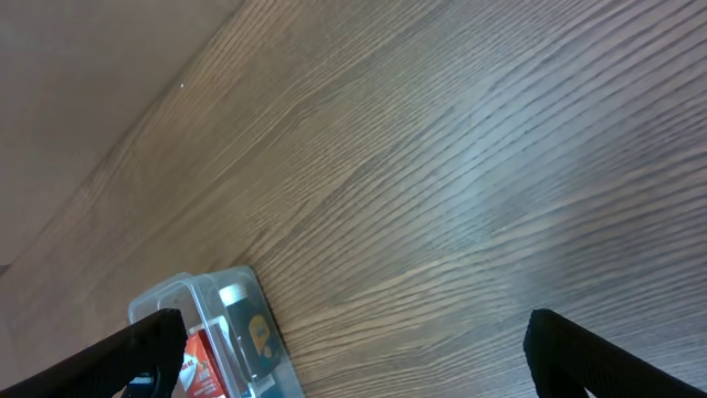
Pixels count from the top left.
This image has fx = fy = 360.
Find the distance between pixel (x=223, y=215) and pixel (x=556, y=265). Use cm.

39.3 centimetres.

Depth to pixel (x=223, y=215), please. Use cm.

48.5 centimetres.

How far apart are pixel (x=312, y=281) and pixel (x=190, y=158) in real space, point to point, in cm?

25.1 centimetres.

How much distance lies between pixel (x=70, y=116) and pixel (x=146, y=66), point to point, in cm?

13.7 centimetres.

